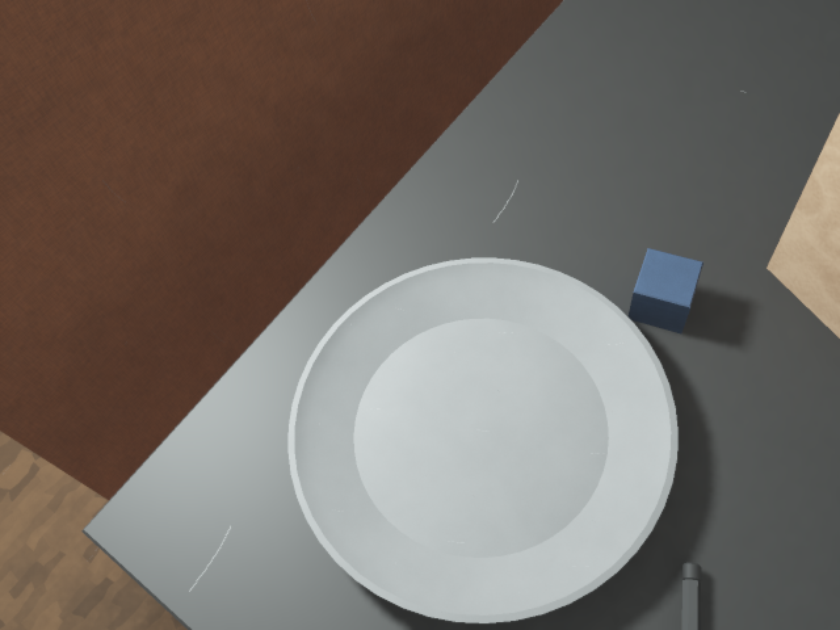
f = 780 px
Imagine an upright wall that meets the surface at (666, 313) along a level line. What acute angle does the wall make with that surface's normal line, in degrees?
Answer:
90°
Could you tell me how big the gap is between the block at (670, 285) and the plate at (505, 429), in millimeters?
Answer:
9 millimetres
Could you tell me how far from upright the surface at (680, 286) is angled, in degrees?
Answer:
90°
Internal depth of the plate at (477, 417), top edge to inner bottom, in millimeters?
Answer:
17 millimetres
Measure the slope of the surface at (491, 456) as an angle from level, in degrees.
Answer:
0°
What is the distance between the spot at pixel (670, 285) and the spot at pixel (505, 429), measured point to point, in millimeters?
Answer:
139 millimetres
